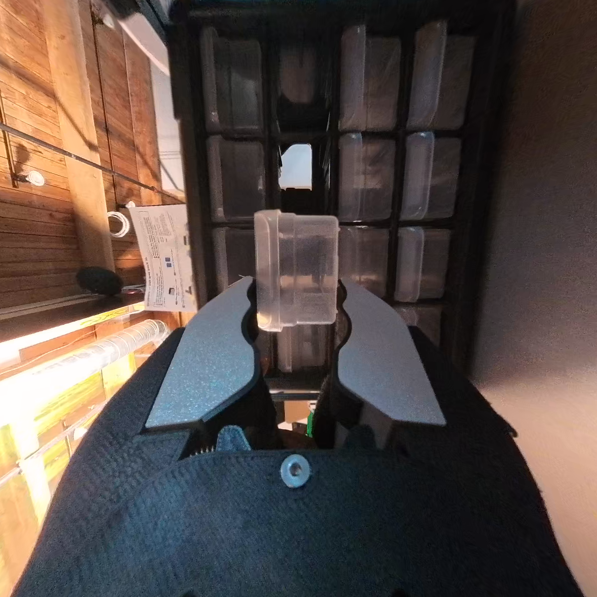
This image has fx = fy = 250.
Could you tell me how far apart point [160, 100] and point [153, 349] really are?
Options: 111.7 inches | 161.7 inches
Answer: 161.7 inches
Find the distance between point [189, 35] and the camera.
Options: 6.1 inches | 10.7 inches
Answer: 6.1 inches
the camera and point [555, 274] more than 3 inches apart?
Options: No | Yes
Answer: Yes
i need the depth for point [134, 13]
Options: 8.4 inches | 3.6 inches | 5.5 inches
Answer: 5.5 inches
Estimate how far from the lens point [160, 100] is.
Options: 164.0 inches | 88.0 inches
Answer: 164.0 inches
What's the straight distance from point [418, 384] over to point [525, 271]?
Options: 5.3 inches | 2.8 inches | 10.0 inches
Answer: 5.3 inches
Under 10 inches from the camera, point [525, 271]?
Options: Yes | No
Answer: Yes
